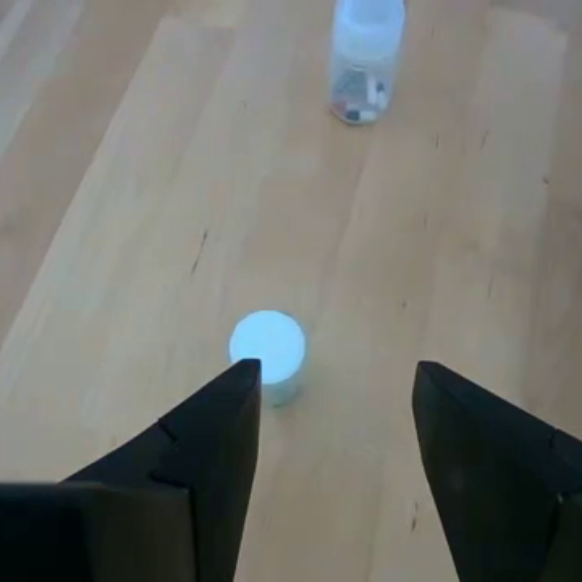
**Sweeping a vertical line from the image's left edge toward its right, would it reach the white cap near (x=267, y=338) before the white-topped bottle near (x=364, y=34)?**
yes

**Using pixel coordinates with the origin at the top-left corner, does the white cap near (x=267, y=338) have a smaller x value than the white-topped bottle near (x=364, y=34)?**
yes

